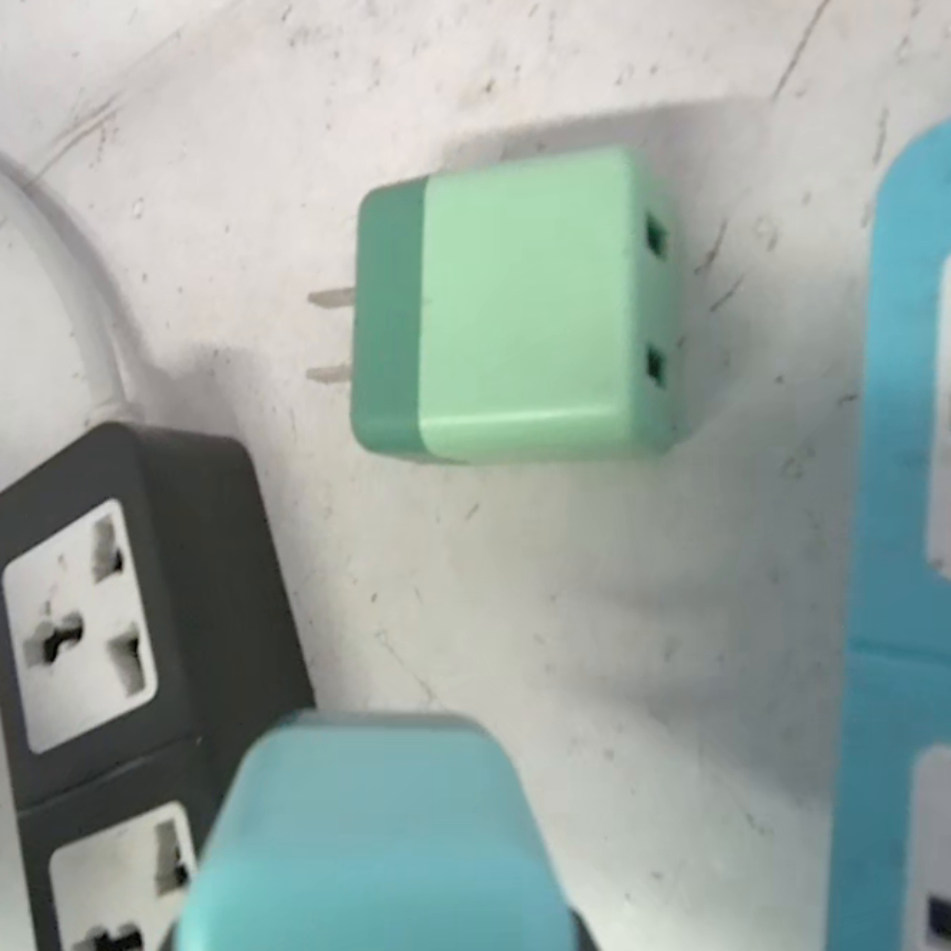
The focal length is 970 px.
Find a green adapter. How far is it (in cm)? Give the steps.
Location: (513, 265)
Endpoints: (514, 162), (514, 459)
Size in pixels = 459 - 162 = 297 px
True size ≈ 4.0 cm
Depth = focal length · true size / size in pixels = 970 · 4.0 / 297 = 13.1 cm
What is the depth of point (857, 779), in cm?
10.4
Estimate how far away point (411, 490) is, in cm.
17.5
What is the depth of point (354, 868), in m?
0.061
